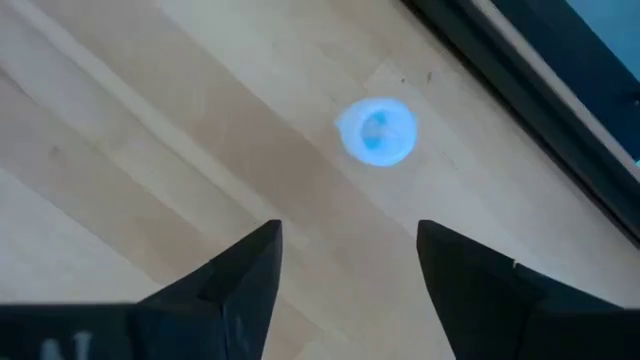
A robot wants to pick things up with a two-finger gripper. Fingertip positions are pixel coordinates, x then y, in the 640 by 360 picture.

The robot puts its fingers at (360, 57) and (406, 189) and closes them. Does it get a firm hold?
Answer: Yes

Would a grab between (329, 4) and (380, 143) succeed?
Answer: No

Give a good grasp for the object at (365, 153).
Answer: [[359, 177], [384, 82]]

